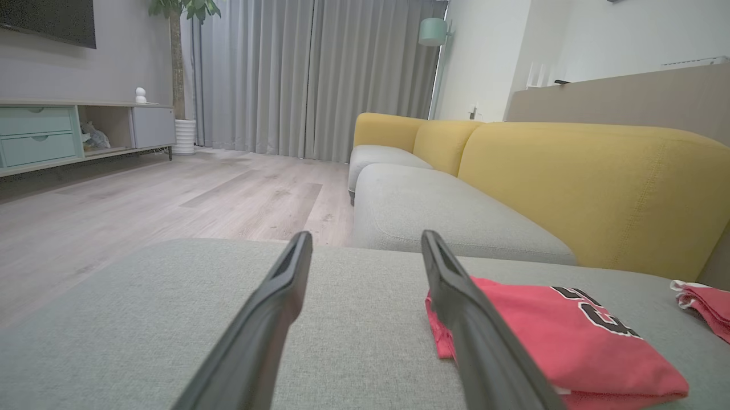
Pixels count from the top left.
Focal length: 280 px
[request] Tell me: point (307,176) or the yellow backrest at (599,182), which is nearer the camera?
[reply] the yellow backrest at (599,182)
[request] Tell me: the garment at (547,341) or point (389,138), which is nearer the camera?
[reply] the garment at (547,341)
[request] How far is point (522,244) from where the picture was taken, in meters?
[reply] about 0.691 meters
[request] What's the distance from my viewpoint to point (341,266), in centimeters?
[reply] about 40.6 centimeters
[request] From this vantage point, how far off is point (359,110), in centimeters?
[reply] about 355.1 centimeters
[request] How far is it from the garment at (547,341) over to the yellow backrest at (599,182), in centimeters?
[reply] about 70.3 centimeters
